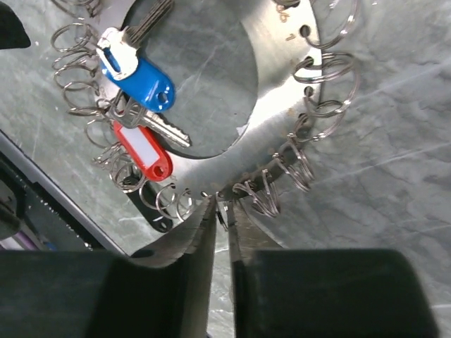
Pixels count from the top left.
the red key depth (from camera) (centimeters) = 16.9
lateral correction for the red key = left
